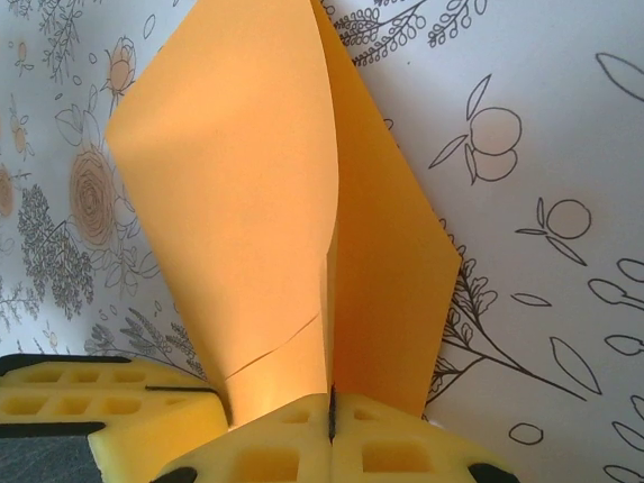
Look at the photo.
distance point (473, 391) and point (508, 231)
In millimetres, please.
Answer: They're about 33 millimetres apart.
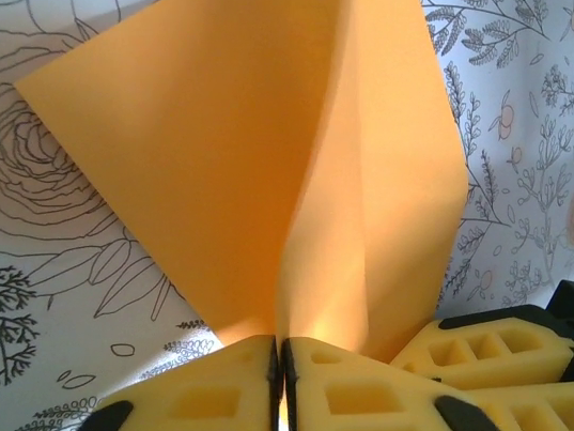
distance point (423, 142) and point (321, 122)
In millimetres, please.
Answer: They're about 45 millimetres apart.
